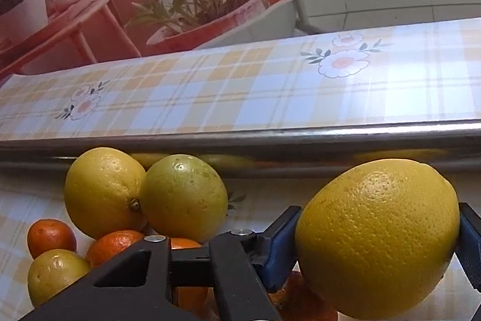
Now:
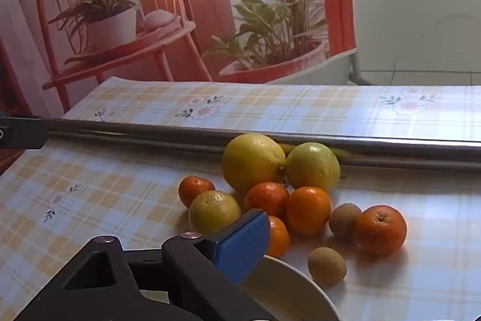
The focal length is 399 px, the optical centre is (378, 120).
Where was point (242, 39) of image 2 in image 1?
[166, 0]
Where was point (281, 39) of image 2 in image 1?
out of view
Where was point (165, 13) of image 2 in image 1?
out of view
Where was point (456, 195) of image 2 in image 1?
hidden
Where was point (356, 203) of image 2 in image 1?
hidden
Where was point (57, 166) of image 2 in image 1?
out of view
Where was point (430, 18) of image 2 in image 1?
out of view
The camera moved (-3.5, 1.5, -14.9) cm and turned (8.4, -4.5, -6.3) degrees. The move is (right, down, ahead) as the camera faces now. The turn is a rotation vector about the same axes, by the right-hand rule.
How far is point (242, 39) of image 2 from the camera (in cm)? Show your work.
Same point in image 1: (166, 0)
Lens distortion: too large to triangulate
Depth ≈ 105.2 cm
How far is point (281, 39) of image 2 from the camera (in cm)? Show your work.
Same point in image 1: out of view, so can't triangulate
Depth ≈ 111.3 cm
